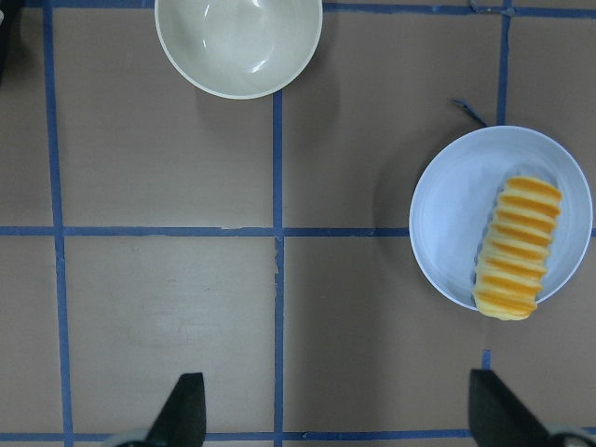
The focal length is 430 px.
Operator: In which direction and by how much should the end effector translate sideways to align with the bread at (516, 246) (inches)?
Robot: 8.0in to the right.
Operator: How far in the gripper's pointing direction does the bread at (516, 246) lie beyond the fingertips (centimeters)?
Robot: Approximately 28.0cm.
